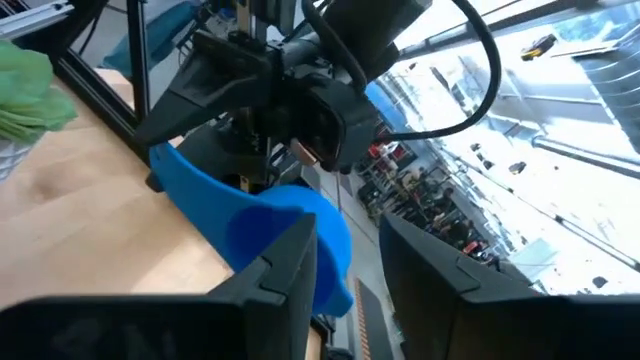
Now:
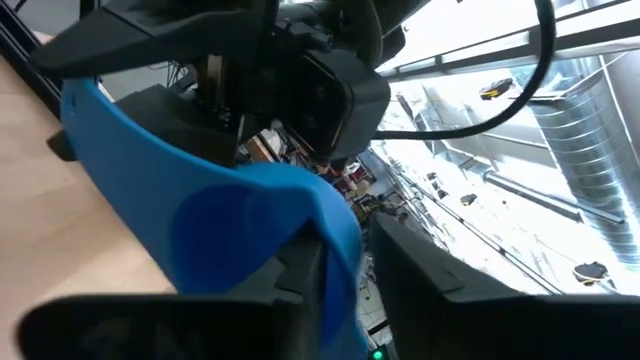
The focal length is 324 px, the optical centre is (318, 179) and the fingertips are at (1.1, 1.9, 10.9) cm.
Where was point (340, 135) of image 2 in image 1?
[340, 150]
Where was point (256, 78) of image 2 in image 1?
[274, 113]
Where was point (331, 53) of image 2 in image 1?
[328, 87]
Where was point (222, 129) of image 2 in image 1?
[253, 153]
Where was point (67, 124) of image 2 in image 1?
[156, 171]
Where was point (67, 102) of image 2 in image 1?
[154, 157]
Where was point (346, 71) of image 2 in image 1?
[338, 102]
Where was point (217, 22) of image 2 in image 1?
[242, 87]
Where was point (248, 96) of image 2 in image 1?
[269, 126]
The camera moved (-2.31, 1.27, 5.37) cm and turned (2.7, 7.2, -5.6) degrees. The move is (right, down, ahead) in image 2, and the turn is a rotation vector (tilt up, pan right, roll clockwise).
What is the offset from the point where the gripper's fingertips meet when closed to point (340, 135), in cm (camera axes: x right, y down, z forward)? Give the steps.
In image 1: (340, 150)
Lens distortion: small
With the camera's turn undone = (340, 150) rotated by (-2.7, -7.2, 5.6) degrees = (301, 166)
Disparity in x = 301 − 340 = -39 px
Pixels from centre = 301 − 318 = -17 px
Depth = (focal length × move right − pixels from centre × move ahead) / disparity = (324 × (-2.31) − (-17) × 5.37) / (-39) = (-748.44 − (-91.29)) / (-39) = -657.15 / (-39) = 16.8 cm
Right of the camera = (x − centre x) × depth / focal length = (340 − 318) × 16.8 / 324 = 1.1 cm
Down from the camera = (y − centre y) × depth / focal length = (135 − 179) × 16.8 / 324 = -2.3 cm
From the fingertips = (right, down, depth) − fingertips = (1.1, -2.3, 16.8) − (1.1, 1.9, 10.9) = (0.0, -4.2, 5.9) cm
Would closing now pinch that exact spot? no
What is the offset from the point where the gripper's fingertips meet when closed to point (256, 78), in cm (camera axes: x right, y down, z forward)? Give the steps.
In image 1: (274, 113)
Lens distortion: small
With the camera's turn undone = (274, 113) rotated by (-2.7, -7.2, 5.6) degrees = (238, 121)
Disparity in y = 121 − 78 = 43 px
Pixels from centre = 121 − 179 = -58 px
Depth = (focal length × move down − pixels from centre × move ahead) / disparity = (324 × 1.27 − (-58) × 5.37) / 43 = (411.48 − (-311.46)) / 43 = 722.94 / 43 = 16.8 cm
Right of the camera = (x − centre x) × depth / focal length = (256 − 318) × 16.8 / 324 = -3.2 cm
Down from the camera = (y − centre y) × depth / focal length = (78 − 179) × 16.8 / 324 = -5.2 cm
From the fingertips = (right, down, depth) − fingertips = (-3.2, -5.2, 16.8) − (1.1, 1.9, 10.9) = (-4.3, -7.1, 5.9) cm
Would closing now pinch that exact spot? no
